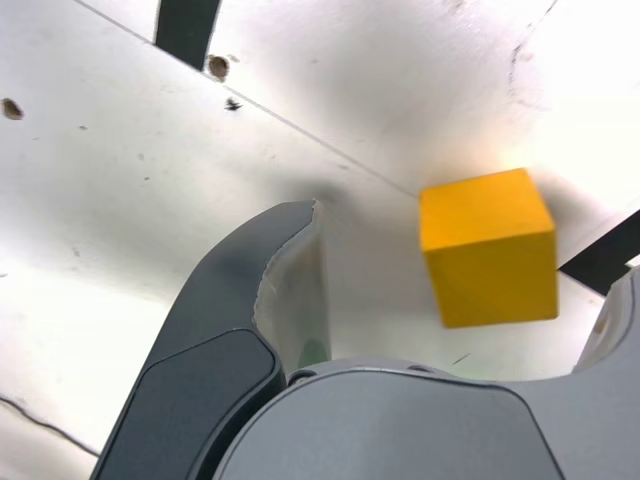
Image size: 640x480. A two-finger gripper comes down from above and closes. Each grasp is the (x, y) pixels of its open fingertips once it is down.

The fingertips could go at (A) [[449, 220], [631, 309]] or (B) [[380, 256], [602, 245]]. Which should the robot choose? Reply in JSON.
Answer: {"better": "B", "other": "finger_hits_object"}

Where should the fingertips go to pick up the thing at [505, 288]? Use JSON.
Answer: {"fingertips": [[402, 247], [571, 218]]}

